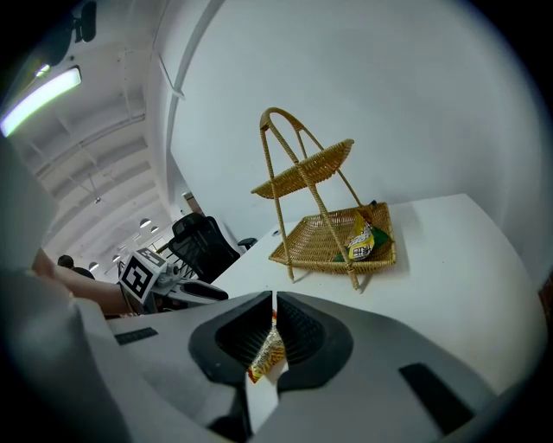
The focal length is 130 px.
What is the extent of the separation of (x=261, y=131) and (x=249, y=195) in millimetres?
684

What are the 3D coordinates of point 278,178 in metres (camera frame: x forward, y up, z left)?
(0.209, 0.078, -0.003)

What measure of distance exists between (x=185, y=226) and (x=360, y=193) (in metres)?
1.297

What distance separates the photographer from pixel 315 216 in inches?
16.70

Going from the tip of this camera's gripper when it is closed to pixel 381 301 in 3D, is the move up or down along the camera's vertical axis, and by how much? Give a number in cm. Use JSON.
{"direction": "down", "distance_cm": 6.1}

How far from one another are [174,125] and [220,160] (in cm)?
94.0

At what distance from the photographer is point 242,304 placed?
0.077 metres

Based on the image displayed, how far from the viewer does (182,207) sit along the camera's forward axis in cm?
358.4

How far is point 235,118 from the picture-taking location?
1.858 ft

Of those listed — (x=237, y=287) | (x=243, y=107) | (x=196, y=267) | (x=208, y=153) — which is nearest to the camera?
(x=237, y=287)

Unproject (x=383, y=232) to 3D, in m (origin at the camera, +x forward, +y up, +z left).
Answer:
(0.182, -0.010, -0.176)

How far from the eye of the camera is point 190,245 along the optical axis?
106.8cm

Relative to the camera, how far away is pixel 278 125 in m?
0.476

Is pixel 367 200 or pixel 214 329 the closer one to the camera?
pixel 214 329

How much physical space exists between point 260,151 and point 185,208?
4118 millimetres

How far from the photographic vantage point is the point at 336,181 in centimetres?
46.5

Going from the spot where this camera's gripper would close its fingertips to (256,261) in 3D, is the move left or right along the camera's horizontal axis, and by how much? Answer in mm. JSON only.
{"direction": "left", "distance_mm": 68}

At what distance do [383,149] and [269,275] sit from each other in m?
0.521

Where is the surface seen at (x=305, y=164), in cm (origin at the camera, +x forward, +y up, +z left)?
(17.2, 8.6, -4.0)

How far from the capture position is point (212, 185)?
1.087 m

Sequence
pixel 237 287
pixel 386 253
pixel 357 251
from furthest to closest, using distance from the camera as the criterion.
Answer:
pixel 237 287
pixel 357 251
pixel 386 253

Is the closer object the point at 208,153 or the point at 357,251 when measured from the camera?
the point at 357,251

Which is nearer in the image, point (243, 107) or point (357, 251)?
point (357, 251)

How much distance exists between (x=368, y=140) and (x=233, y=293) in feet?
2.060

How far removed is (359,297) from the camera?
0.178 metres

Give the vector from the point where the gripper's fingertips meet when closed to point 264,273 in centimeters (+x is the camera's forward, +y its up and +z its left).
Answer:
(26.1, -8.6, 2.8)

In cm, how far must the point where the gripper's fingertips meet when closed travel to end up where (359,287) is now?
16.7
